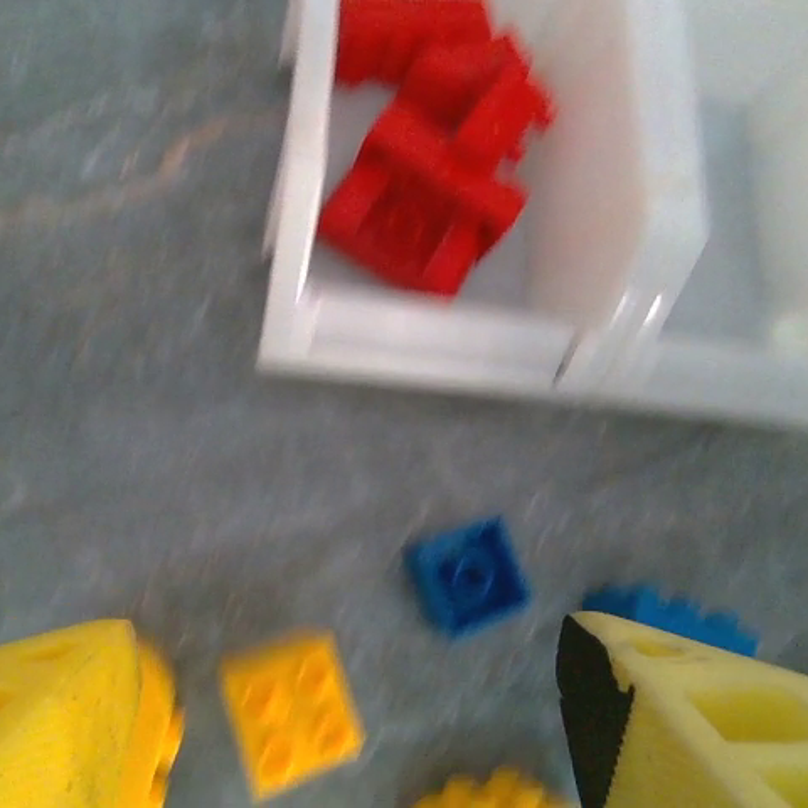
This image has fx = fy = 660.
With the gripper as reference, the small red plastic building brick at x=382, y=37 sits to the right.
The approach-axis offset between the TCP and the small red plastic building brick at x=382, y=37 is 22.8cm.
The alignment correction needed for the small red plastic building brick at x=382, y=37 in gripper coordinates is 1.5cm right and 9.0cm up.
